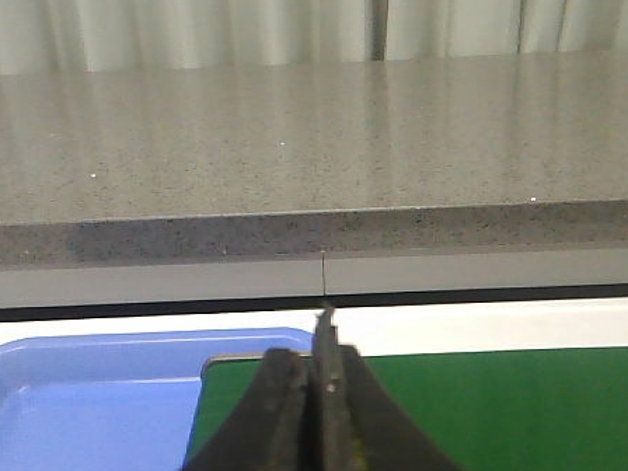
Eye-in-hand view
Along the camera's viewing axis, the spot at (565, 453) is 13.7 inches out.
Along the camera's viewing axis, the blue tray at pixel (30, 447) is 18.3 inches out.
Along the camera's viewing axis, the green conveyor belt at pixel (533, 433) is 14.3 inches out.
